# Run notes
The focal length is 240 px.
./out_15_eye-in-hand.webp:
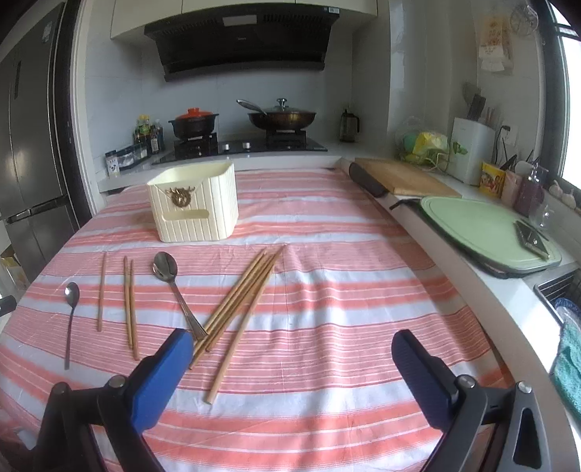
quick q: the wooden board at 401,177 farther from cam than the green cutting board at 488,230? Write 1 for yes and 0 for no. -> 1
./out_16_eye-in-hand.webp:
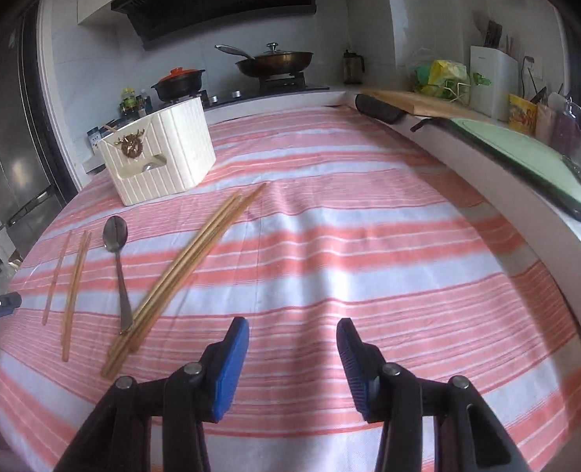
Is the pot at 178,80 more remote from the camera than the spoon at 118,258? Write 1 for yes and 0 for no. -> 1
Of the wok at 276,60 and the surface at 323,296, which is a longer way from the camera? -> The wok at 276,60
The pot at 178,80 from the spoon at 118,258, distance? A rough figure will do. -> 90 cm
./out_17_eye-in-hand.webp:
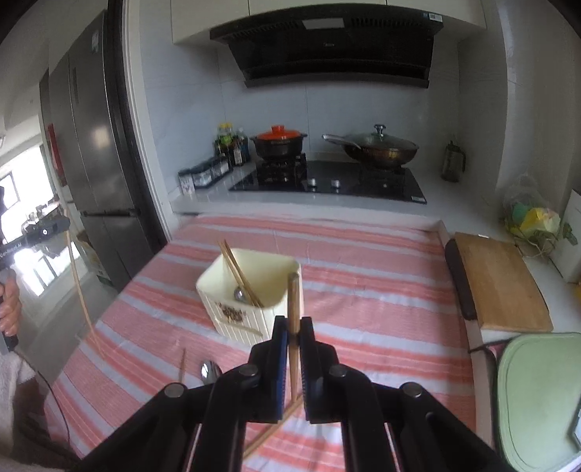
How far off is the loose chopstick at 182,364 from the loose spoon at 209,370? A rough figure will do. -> 7 cm
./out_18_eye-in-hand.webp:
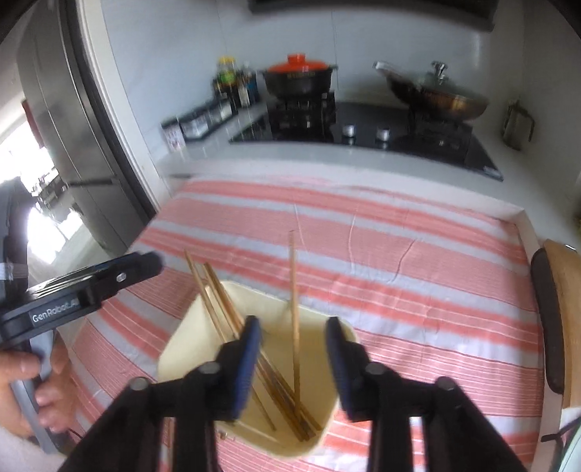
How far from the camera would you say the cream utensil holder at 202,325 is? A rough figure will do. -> 22 cm
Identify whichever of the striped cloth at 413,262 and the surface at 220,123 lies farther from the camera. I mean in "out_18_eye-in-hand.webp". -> The surface at 220,123
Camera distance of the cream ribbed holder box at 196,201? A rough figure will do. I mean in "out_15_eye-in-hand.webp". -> 40 cm
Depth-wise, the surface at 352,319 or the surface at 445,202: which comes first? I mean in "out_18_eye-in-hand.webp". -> The surface at 352,319
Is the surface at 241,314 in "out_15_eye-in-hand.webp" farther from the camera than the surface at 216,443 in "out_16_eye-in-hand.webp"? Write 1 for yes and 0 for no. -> 1
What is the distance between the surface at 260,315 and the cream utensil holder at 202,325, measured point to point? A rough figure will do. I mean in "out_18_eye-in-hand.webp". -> 6 cm
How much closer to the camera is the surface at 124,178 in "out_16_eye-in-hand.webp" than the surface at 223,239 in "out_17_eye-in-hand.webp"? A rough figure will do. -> 43 cm
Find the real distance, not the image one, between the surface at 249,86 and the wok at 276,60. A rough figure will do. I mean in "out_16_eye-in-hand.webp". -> 42 cm
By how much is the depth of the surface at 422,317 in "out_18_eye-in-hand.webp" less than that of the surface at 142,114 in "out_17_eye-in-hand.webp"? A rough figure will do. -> 41 cm
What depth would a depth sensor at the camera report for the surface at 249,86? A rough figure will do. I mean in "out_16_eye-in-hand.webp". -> 109 cm
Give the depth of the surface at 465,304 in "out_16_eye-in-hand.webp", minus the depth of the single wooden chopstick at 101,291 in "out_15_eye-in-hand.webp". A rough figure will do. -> -18 cm
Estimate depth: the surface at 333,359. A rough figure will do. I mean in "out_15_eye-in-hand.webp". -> 23 cm
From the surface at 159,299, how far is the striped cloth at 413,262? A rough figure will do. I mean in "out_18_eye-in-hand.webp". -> 44 cm
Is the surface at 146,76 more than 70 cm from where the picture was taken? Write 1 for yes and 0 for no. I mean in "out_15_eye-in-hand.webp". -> 1
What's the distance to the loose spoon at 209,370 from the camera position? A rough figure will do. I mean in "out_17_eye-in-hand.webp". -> 35 cm
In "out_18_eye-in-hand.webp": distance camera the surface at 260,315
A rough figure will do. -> 23 cm
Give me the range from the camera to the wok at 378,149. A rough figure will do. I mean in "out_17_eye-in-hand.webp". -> 76 cm
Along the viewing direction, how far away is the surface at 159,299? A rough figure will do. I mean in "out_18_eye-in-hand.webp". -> 37 cm
